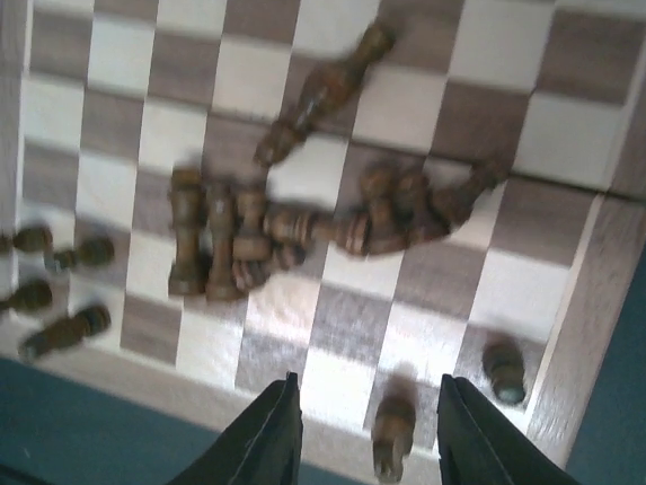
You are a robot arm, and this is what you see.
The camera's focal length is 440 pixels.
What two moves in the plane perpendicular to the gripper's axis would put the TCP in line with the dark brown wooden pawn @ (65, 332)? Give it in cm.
Left 13.0cm, down 4.4cm.
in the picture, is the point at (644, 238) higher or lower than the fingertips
Higher.
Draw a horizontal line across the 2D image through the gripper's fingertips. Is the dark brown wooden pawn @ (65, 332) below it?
No.
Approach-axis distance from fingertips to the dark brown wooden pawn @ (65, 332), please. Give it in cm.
About 8.0cm.
